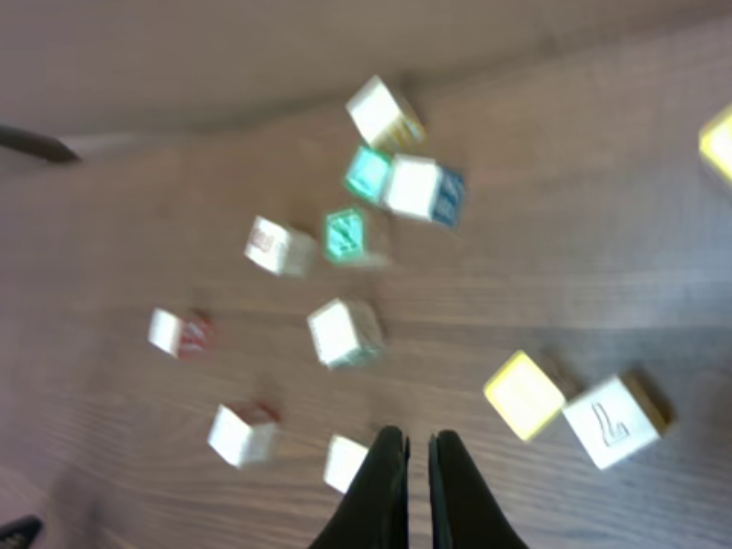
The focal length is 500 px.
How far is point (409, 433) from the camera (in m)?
0.30
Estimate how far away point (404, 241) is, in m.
0.33
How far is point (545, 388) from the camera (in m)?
0.23
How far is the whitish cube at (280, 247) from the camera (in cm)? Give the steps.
Physical span ≈ 3.3 cm
Endpoints: (272, 272), (288, 228)
Apparent span = sqrt((288 - 272)^2 + (272 - 228)^2) = 47 px
Distance from the camera = focal length * physical span / apparent span = 500 * 3.3 / 47 = 35.1 cm
